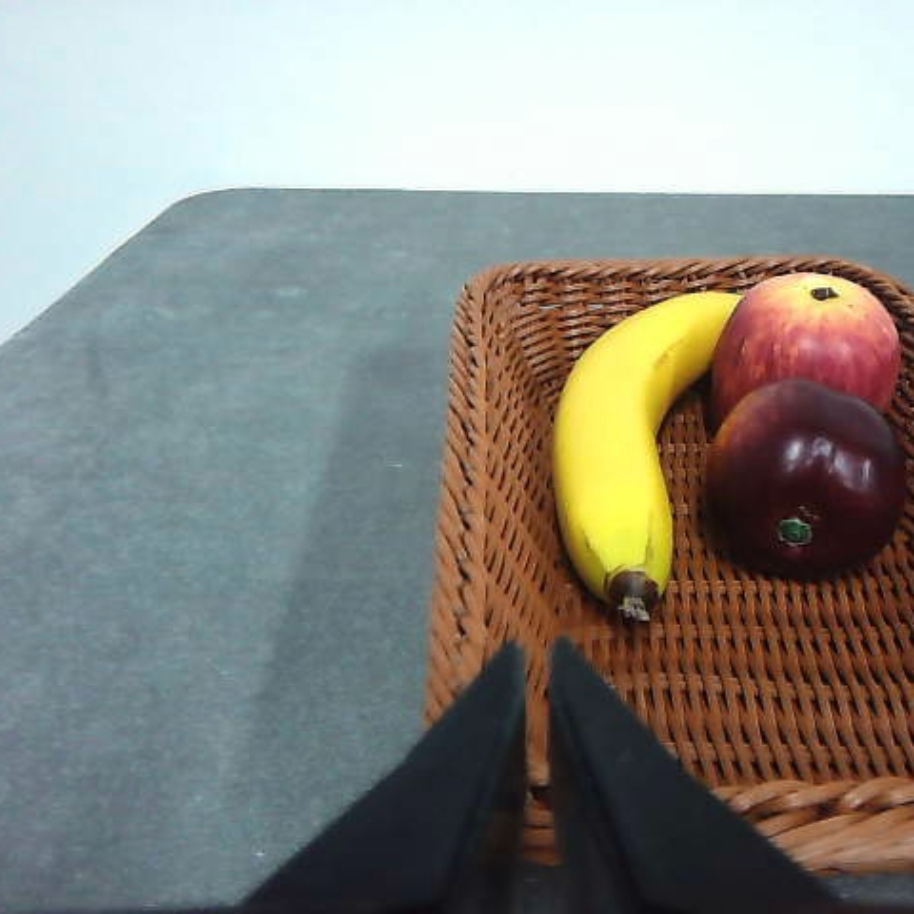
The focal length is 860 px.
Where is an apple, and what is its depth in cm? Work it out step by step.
Pixel: (808, 341)
Edge pixels: (716, 349), (898, 338)
Size in the image = sqrt((898 - 716)^2 + (349 - 338)^2) = 182 px
Real size: about 6.7 cm
Distance from the camera = focal length * real size / size in the image = 860 * 6.7 / 182 = 31.7 cm
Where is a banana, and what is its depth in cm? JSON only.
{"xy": [617, 444], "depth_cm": 29.0}
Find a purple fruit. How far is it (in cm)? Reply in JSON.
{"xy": [804, 478], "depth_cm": 26.7}
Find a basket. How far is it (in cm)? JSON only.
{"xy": [488, 574], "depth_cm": 22.4}
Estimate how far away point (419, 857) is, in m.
0.073
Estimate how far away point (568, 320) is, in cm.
39.8
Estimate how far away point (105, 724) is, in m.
0.255
